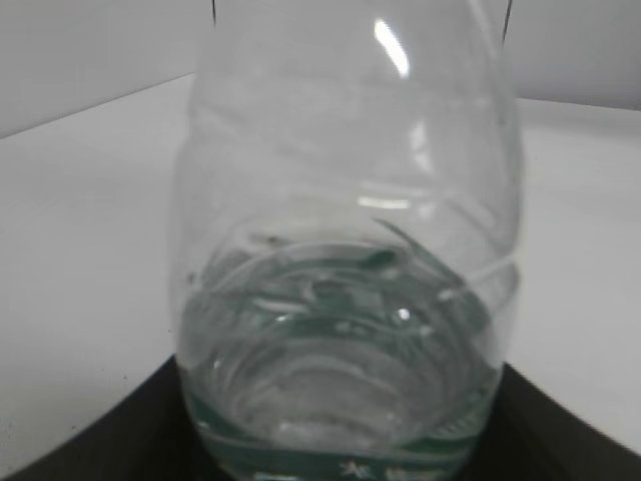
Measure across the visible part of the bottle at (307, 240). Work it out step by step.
Physical span ≈ 19.9 cm
Edge pixels: (171, 240), (516, 240)
Span in pixels = 516 − 171 = 345 px
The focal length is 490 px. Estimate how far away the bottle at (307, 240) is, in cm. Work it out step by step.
Distance = focal length × physical span / span in pixels = 490 × 19.9 / 345 = 28.3 cm
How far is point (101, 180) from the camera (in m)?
0.344
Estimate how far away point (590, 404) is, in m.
0.182
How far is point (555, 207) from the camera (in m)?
0.326
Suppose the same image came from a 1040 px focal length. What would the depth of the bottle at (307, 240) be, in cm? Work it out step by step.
Distance = focal length × physical span / span in pixels = 1040 × 19.9 / 345 = 60.0 cm
